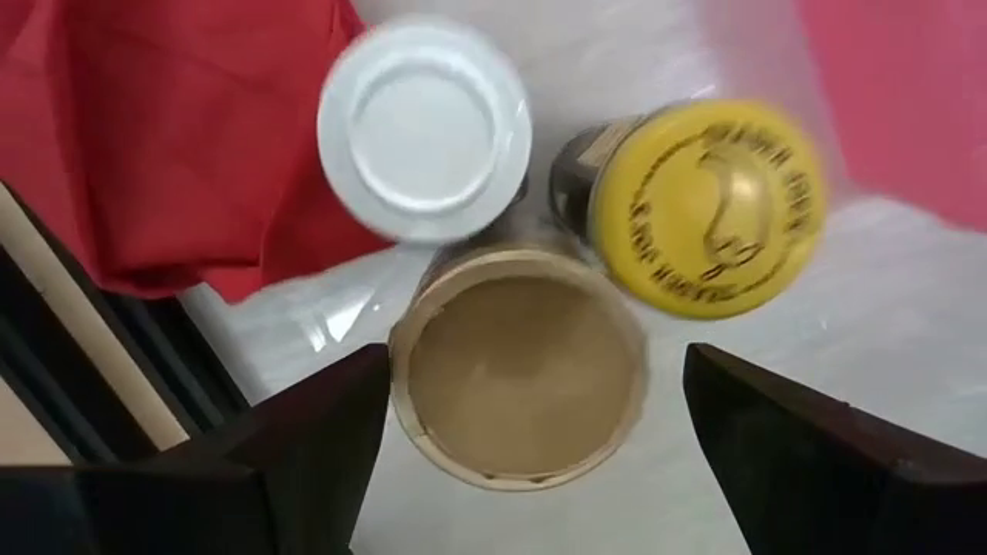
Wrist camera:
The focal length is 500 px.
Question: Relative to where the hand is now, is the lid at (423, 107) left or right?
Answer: left

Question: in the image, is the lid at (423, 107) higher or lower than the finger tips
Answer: higher

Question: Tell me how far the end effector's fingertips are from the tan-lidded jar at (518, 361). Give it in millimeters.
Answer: 6 mm

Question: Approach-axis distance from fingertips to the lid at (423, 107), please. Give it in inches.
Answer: 0.5 in

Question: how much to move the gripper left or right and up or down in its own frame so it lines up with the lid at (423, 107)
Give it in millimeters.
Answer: 25 mm left; 54 mm up

